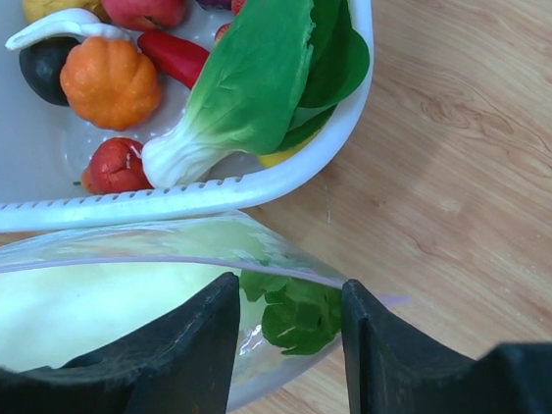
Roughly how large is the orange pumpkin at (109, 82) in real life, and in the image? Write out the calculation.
Real span ≈ 7.9 cm
Opposite edges: (80, 117), (138, 51)
Apparent span = √((138 − 80)² + (117 − 51)²) = 88 px
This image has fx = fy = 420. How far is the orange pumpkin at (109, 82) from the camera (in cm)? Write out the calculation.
Depth = focal length × real span / apparent span = 420 × 7.9 / 88 = 37.7 cm
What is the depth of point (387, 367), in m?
0.076
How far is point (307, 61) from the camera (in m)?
0.211
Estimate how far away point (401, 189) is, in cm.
38.0
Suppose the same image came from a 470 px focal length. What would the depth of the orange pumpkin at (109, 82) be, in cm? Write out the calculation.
Depth = focal length × real span / apparent span = 470 × 7.9 / 88 = 42.2 cm
